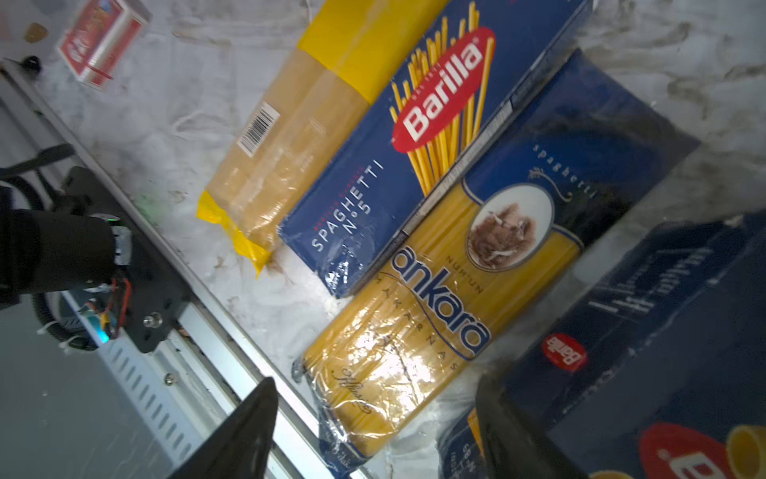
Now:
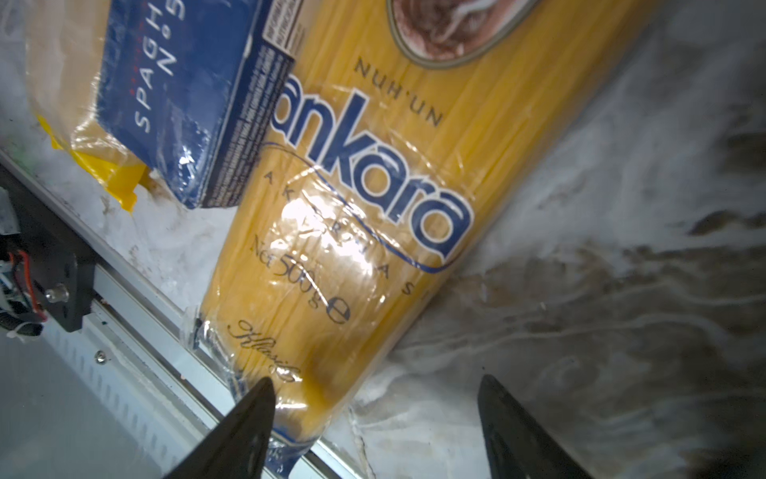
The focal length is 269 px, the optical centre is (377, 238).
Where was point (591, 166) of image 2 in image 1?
[541, 320]
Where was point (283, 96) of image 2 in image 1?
[402, 254]
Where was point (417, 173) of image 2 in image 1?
[467, 311]
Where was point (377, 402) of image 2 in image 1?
[408, 439]
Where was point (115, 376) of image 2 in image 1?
[174, 397]
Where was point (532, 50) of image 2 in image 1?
[521, 275]
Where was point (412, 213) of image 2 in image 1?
[462, 329]
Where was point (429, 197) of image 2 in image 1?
[471, 323]
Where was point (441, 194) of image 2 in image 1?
[477, 323]
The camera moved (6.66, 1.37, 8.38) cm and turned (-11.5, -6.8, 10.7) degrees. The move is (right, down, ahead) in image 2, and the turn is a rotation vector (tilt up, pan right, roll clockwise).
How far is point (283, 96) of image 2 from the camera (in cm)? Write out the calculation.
Match in image 1: (402, 254)
Lens distortion: small, but non-square pixels can throw off triangulation
Estimated depth ≈ 8.8 cm
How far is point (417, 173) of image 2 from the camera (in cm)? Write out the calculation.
Match in image 1: (467, 311)
Lens distortion: small
With the camera's turn undone = (467, 311) rotated by (11.5, 6.8, -10.7) degrees = (508, 237)
Disparity in x = 508 − 417 = 91 px
Pixels from centre = 508 − 377 = 131 px
Depth = (focal length × move right − pixels from centre × move ahead) ÷ disparity = (269 × 6.66 − 131 × 8.38) ÷ 91 = (1791.54 − 1097.78) ÷ 91 = 693.76 ÷ 91 = 7.6 cm
